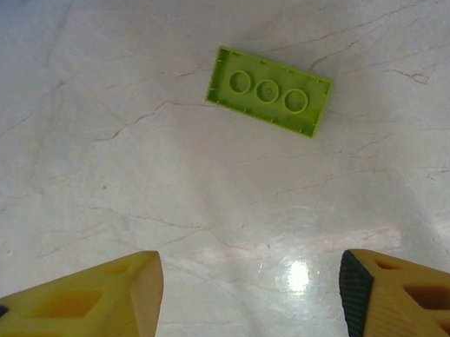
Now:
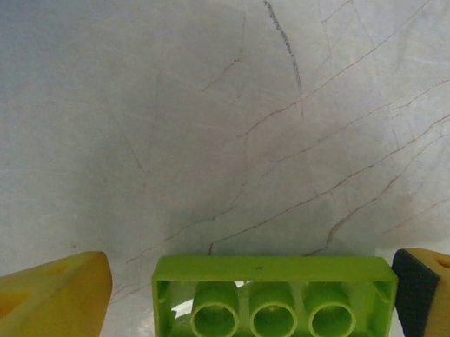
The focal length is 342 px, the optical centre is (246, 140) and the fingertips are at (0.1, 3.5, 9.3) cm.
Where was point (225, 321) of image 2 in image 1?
[244, 85]
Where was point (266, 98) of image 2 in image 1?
out of view
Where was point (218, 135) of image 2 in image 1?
out of view
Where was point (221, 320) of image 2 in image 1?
[243, 84]
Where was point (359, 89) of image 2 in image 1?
out of view
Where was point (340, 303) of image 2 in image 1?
[303, 92]
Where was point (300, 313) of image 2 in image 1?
[280, 90]
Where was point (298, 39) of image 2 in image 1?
out of view
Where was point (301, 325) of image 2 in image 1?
[279, 96]
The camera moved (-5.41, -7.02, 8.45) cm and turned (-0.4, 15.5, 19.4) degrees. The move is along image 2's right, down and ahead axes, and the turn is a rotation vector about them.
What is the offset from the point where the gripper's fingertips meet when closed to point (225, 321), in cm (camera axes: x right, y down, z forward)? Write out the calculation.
Same point in image 1: (244, 85)
Lens distortion: small
Without the rotation = (244, 85) rotated by (0.4, -15.5, -19.4) degrees = (131, 100)
Shift in y = 100 - 321 = -221 px
Pixels from centre = 100 - 140 = -40 px
Depth = (focal length · move down - pixels from centre · move ahead) / shift = (342 · (-7.02) - (-40) · 8.45) / (-221) = (-2400.84 - (-338)) / (-221) = -2062.84 / (-221) = 9.3 cm
Right of the camera = (x - centre x) · depth / focal length = (225 - 246) · 9.3 / 342 = -0.6 cm
Down from the camera = (y - centre y) · depth / focal length = (321 - 140) · 9.3 / 342 = 4.9 cm
From the fingertips = (right, down, depth) - fingertips = (-0.6, 4.9, 9.3) - (0.1, 3.5, 9.3) = (-0.7, 1.4, 0.0) cm
Between the fingers? maybe
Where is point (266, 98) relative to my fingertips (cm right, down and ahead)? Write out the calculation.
Same point in image 1: out of view, so can't triangulate
Depth ≈ 9.0 cm
Right of the camera = (x - centre x) · depth / focal length = (266 - 246) · 9.0 / 342 = 0.5 cm
Down from the camera = (y - centre y) · depth / focal length = (98 - 140) · 9.0 / 342 = -1.1 cm
From the fingertips = (right, down, depth) - fingertips = (0.5, -1.1, 9.0) - (0.1, 3.5, 9.3) = (0.4, -4.6, -0.3) cm
Between the fingers? no
